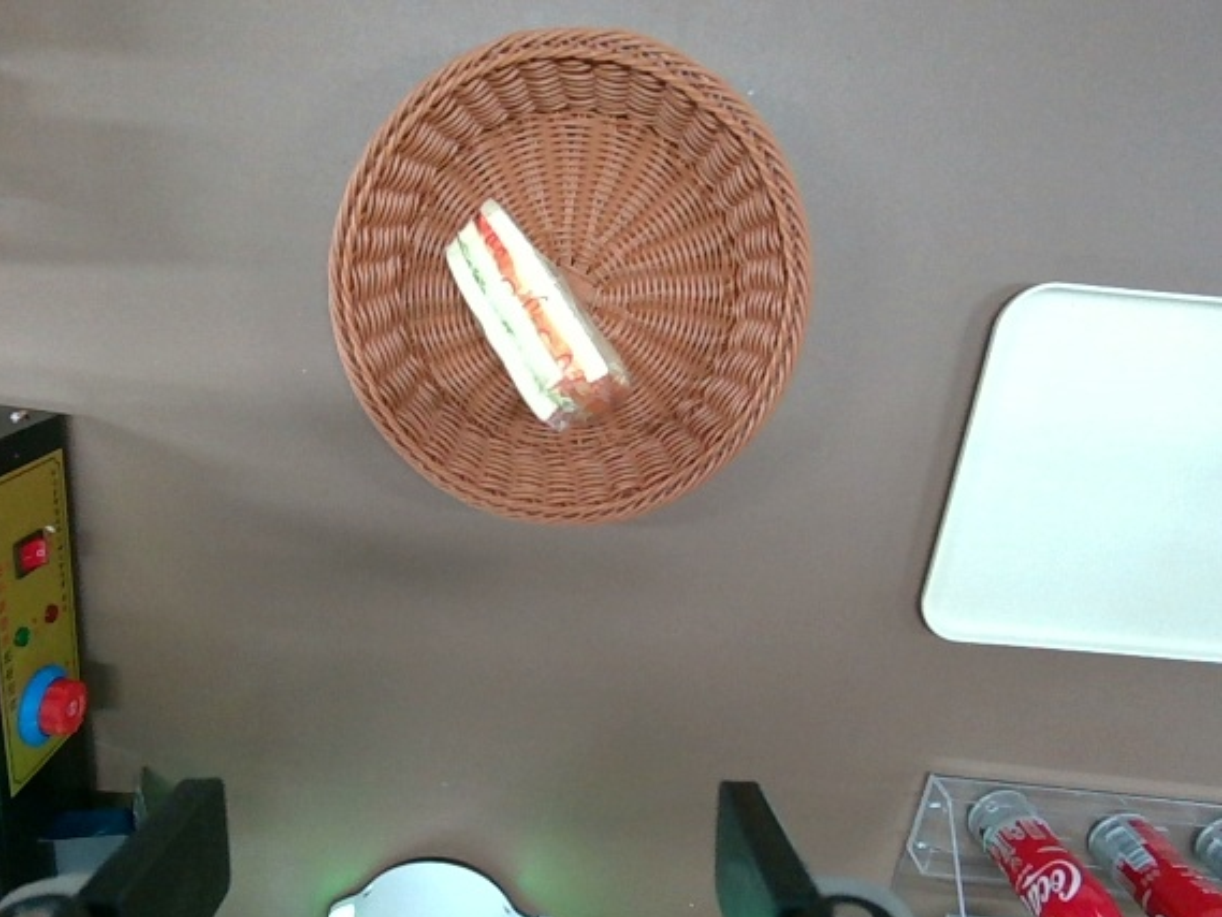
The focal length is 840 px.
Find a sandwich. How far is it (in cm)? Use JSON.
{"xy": [535, 316], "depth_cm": 47.1}
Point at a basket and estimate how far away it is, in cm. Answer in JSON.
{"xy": [707, 409], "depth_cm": 55.9}
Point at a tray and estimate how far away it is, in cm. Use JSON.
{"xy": [1094, 473], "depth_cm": 59.6}
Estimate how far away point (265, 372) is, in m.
0.581
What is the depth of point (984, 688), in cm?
66.1
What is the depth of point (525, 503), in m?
0.560
